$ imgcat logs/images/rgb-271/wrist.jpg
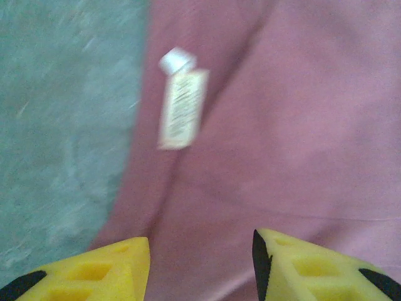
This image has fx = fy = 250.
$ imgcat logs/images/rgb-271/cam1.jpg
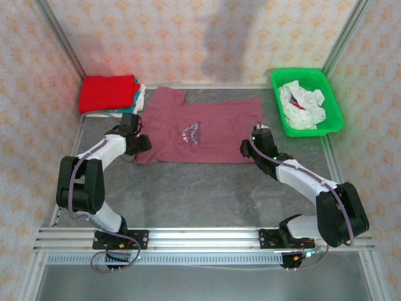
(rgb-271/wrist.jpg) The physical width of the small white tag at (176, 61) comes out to 0.7 inches.
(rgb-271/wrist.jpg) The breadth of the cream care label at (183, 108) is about 0.8 inches.
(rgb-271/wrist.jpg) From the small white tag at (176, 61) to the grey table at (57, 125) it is 2.7 inches.
